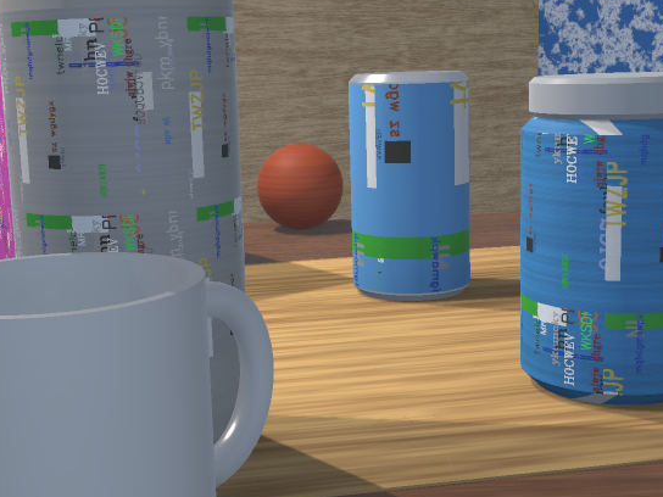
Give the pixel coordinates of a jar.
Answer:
(618, 235)

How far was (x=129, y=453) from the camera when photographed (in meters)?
0.227

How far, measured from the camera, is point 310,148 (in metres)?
0.797

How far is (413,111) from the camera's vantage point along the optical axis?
54.9 cm

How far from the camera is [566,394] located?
0.407 metres

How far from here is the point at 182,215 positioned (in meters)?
0.321

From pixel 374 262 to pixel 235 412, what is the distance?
0.276m

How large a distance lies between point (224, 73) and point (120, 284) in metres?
0.085

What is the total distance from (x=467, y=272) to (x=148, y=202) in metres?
0.301

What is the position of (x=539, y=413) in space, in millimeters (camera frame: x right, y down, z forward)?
(77, 61, 393)

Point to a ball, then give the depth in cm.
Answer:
(300, 186), 77.9 cm

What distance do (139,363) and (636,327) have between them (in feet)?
0.732

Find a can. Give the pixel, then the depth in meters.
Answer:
(410,184), 0.556 meters

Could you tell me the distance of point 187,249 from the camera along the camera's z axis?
0.324 metres

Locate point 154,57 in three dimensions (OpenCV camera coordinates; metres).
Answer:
(-0.053, -0.057, 0.309)

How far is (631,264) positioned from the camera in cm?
38.4

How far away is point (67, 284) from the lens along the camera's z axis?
0.928ft

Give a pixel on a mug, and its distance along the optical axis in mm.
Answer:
(72,400), 219 mm
